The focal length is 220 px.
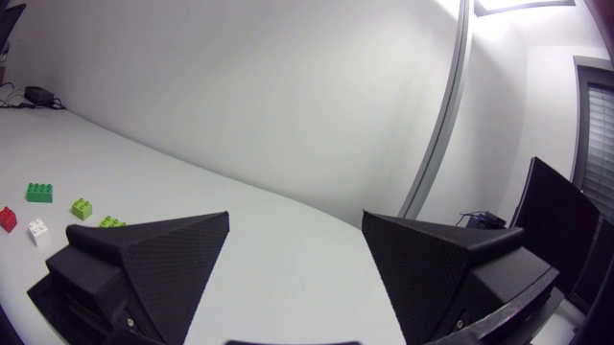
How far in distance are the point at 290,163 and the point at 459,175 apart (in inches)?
37.08

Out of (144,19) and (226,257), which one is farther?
(144,19)

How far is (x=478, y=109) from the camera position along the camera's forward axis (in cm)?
91.3

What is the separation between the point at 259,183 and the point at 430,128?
0.794 m

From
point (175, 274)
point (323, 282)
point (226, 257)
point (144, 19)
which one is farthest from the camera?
point (144, 19)

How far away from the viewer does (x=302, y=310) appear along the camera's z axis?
285 millimetres

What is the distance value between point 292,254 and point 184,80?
2.175 ft

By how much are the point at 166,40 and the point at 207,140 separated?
1.396 feet

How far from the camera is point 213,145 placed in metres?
0.739

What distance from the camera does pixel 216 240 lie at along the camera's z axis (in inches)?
3.68

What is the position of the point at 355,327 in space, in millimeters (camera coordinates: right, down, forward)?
(92, 270, 271)

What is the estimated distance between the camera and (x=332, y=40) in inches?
28.31

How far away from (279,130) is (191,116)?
0.325 m

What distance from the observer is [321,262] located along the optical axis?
0.452m

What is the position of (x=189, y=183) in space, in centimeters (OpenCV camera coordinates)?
(-31.2, 6.3, 56.7)

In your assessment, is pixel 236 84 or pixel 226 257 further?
pixel 236 84

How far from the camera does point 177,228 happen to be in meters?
0.065

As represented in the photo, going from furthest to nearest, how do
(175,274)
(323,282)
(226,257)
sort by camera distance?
(323,282)
(226,257)
(175,274)

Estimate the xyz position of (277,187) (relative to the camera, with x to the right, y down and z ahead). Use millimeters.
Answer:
(-79, 98, 817)

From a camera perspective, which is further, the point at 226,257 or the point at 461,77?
the point at 461,77

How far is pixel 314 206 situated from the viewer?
861 mm

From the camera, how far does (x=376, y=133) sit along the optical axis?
833mm

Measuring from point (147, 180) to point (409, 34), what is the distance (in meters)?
1.107
